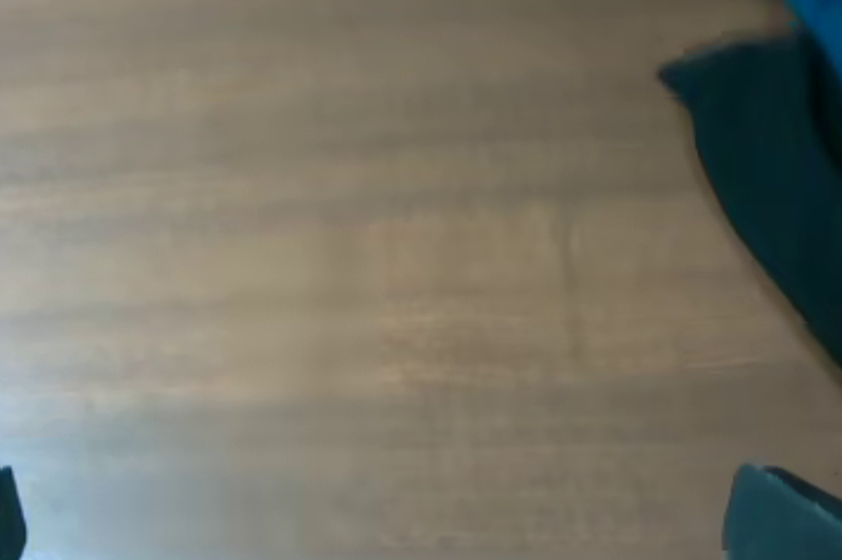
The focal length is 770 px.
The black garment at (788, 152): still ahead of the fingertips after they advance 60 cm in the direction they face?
no
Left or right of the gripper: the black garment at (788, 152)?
Going by the photo, right.
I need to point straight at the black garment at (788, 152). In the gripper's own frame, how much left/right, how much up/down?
Go 19.2 cm right and 4.9 cm down.
